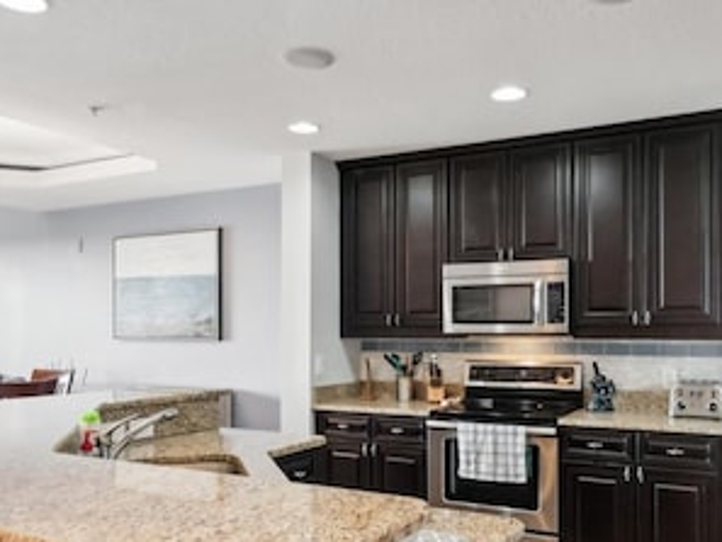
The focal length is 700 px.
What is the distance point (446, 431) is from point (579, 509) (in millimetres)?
826

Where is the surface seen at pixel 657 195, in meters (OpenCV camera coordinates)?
(1.57, -0.38, 3.74)

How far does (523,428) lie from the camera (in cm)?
363

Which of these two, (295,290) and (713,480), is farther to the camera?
(295,290)

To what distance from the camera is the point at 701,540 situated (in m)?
3.21

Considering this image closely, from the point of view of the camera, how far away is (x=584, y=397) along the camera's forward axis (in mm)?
4102

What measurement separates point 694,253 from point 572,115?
37.4 inches

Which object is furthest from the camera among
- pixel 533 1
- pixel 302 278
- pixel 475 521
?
pixel 302 278

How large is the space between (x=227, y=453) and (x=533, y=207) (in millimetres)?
2459

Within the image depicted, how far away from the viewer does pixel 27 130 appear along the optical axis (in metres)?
5.16

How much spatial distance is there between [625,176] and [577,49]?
119cm

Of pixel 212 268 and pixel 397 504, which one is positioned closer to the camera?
pixel 397 504

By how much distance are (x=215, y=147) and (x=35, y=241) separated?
333 centimetres

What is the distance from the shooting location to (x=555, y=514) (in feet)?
11.6

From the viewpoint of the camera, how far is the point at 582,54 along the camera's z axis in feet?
9.59

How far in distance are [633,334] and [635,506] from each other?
93 cm

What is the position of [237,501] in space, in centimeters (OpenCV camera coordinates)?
(-20, 38, 111)

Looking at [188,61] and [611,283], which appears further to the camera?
[611,283]

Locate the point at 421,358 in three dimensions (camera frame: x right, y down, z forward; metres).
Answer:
(0.42, 0.61, 4.72)

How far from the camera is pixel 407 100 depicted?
350 centimetres

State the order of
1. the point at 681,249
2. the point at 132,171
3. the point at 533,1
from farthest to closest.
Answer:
1. the point at 132,171
2. the point at 681,249
3. the point at 533,1

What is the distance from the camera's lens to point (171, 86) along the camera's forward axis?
10.8 ft

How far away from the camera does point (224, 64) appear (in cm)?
305
